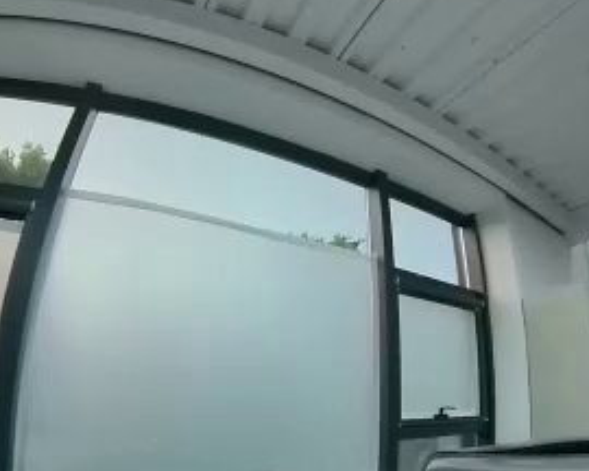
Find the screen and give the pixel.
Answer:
(199, 345)

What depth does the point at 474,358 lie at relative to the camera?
1.979 meters

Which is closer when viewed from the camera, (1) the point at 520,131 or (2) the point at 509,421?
(2) the point at 509,421

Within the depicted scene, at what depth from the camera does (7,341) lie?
924 mm

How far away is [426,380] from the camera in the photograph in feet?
5.699

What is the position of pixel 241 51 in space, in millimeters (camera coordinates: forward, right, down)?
(1565, -245, -907)

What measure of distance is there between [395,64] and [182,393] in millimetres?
2020

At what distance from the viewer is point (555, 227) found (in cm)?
263.1

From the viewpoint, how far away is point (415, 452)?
1.475 meters

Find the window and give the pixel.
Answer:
[7, 332]

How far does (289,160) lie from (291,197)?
24.8cm

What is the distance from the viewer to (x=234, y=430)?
1.215 m

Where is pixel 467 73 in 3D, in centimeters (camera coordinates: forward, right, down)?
(182.1, 100.2, -98.3)

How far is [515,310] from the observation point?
1.951m

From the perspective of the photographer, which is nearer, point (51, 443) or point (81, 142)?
point (51, 443)

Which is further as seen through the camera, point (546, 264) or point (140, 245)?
point (546, 264)

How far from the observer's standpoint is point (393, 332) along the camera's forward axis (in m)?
1.715

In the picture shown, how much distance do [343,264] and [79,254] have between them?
131.6 centimetres

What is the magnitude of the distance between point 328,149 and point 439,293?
112.6 centimetres
